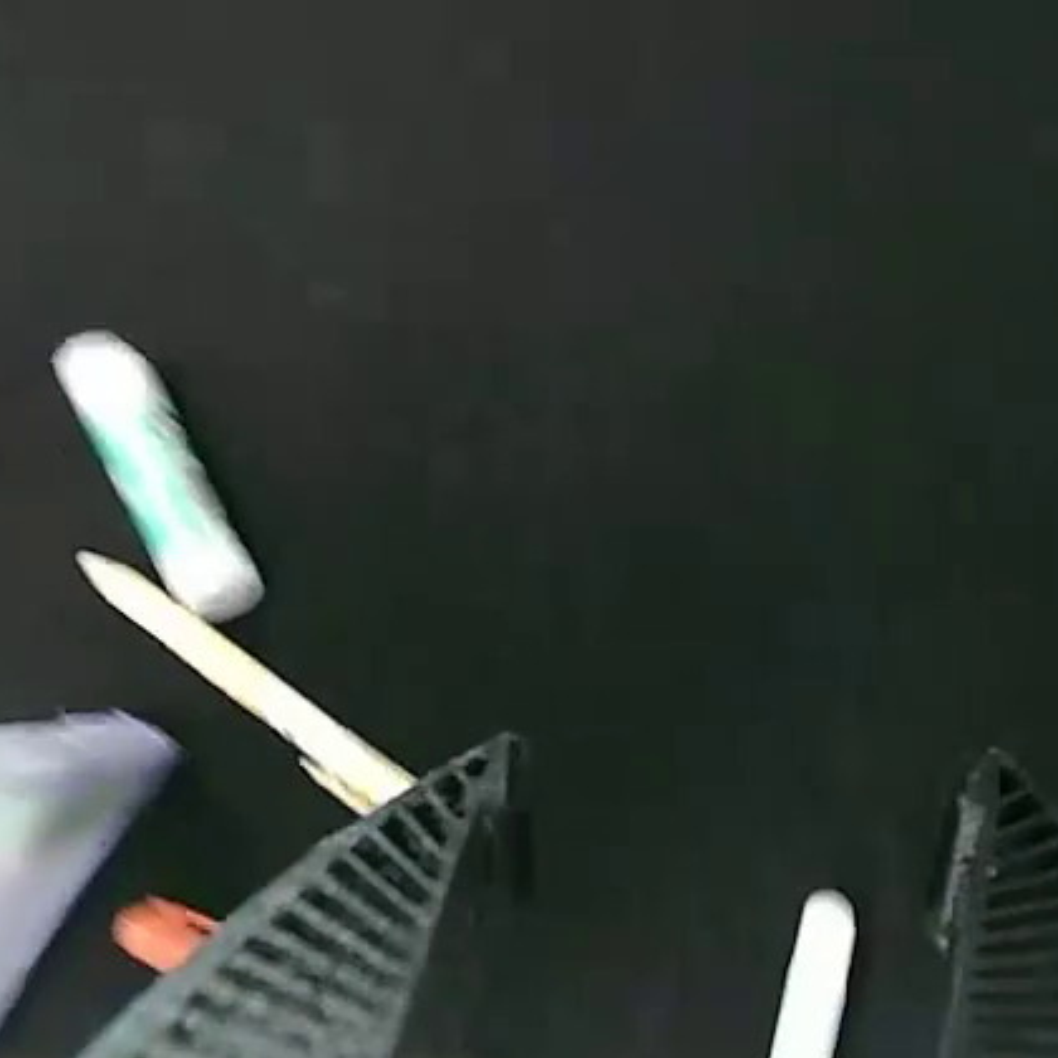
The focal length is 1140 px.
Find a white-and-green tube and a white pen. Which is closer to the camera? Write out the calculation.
White-and-green tube: pixel (159, 482), depth: about 31.4 cm
White pen: pixel (794, 1044), depth: about 26.4 cm
Depths: 26.4 < 31.4
Answer: white pen
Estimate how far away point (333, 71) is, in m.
0.354
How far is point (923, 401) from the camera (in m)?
0.287
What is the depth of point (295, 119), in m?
0.355
